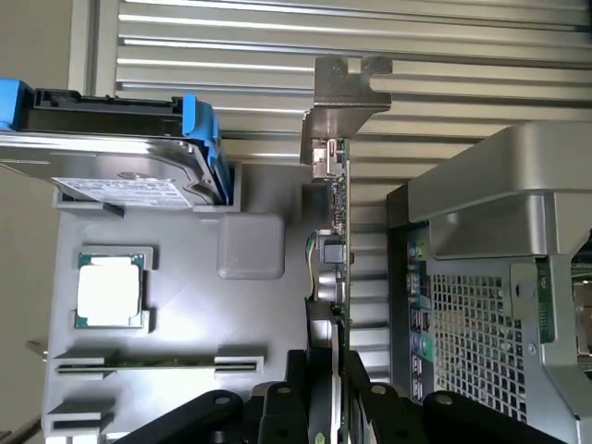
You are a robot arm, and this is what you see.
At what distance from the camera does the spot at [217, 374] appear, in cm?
roughly 25.9 cm
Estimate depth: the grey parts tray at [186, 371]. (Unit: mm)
roughly 275 mm
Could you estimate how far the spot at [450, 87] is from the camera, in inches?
roughly 13.3 in
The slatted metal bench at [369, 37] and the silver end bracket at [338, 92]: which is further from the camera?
the slatted metal bench
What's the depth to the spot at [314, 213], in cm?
roughly 30.0 cm
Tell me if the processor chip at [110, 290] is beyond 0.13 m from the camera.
yes
